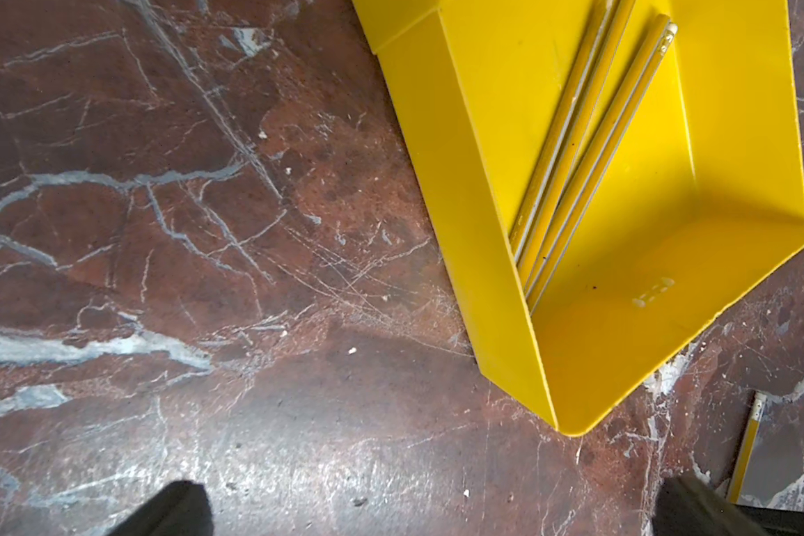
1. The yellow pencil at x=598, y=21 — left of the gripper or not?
No
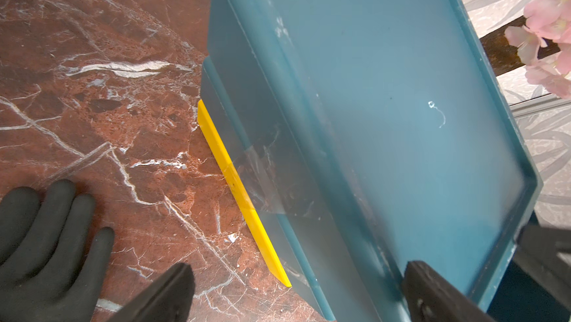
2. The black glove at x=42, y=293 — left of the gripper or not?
Yes
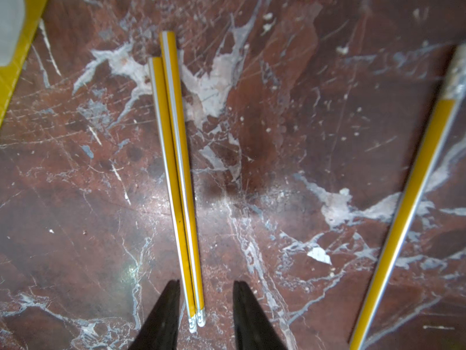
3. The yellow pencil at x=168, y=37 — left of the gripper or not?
Yes
